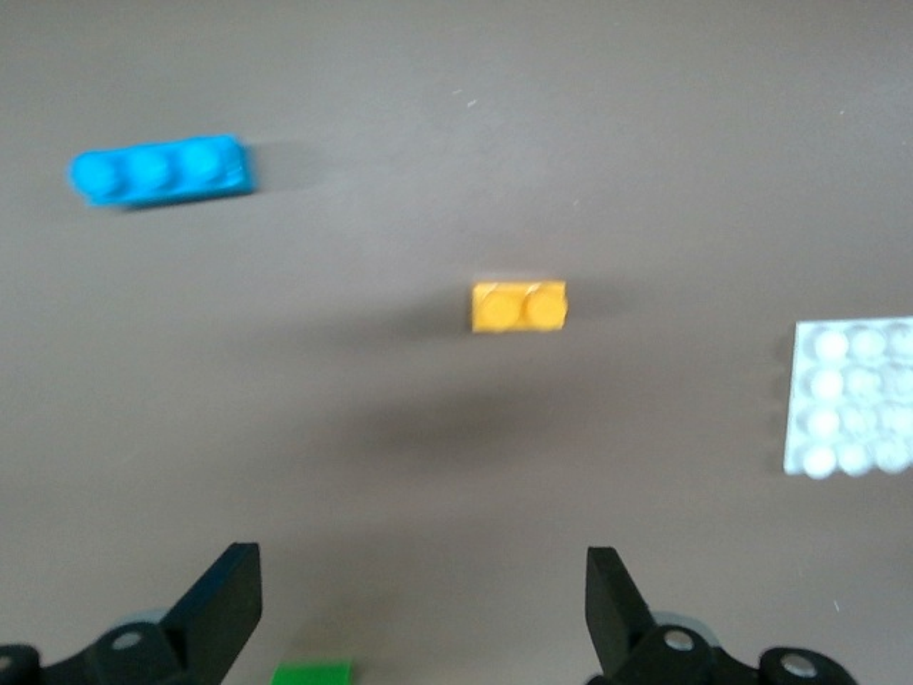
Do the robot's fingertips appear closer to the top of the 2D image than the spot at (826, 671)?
Yes
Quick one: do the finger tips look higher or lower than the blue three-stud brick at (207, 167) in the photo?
Lower
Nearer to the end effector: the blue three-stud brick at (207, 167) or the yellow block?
The yellow block
